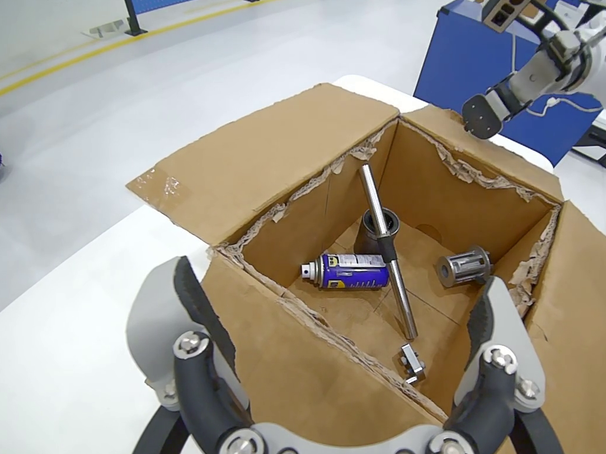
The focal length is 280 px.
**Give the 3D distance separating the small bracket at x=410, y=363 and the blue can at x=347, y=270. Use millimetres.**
132

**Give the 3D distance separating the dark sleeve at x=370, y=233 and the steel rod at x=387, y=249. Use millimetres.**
30

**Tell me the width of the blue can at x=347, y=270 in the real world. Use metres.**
0.045

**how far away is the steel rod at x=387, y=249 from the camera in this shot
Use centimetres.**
35.2

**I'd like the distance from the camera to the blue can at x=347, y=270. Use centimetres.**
35.1

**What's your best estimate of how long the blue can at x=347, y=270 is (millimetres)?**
112

